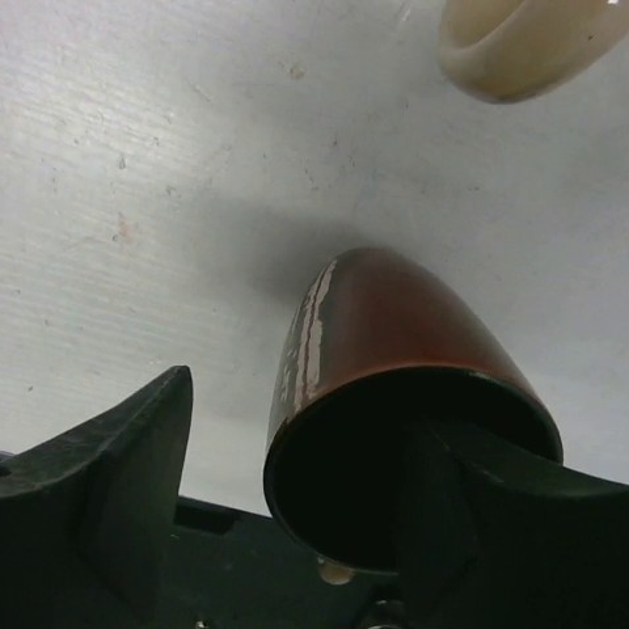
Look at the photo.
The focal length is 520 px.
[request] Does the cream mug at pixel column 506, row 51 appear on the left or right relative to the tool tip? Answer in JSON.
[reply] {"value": "right"}
